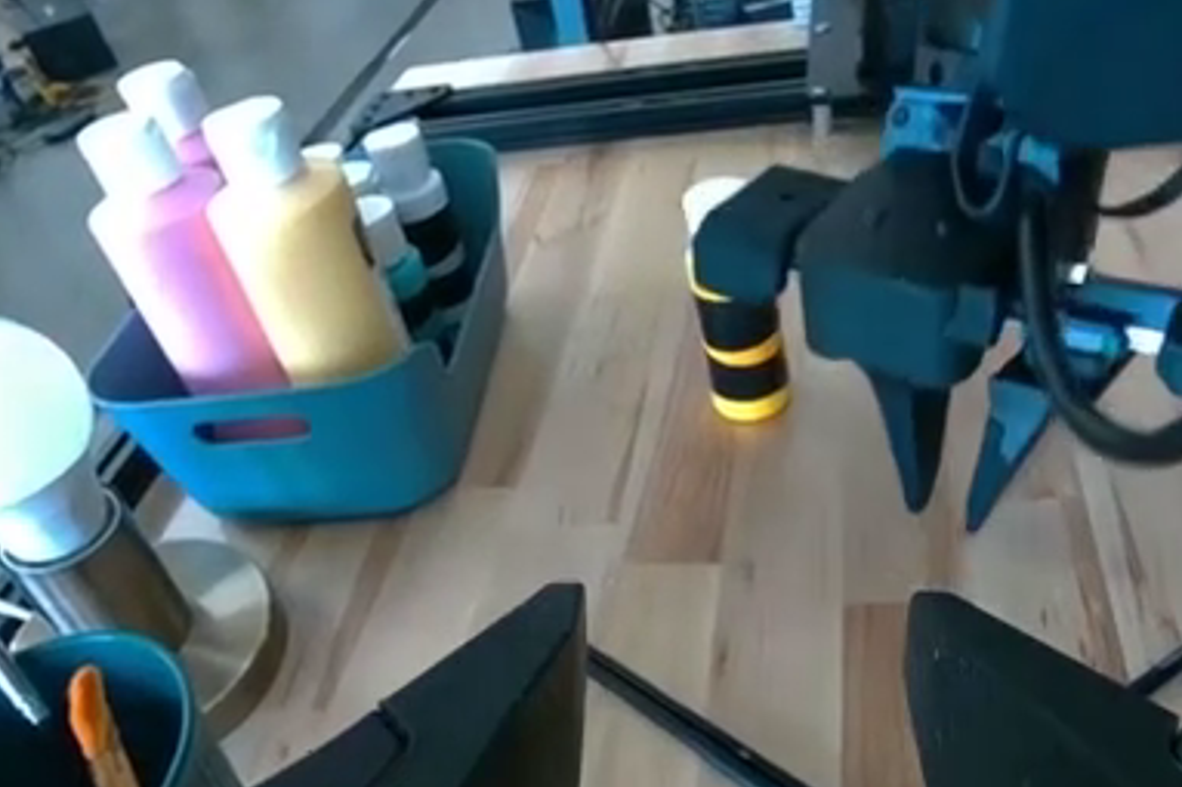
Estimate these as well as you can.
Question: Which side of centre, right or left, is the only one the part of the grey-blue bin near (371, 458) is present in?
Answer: Left

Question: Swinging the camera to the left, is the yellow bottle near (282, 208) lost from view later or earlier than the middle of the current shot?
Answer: Later

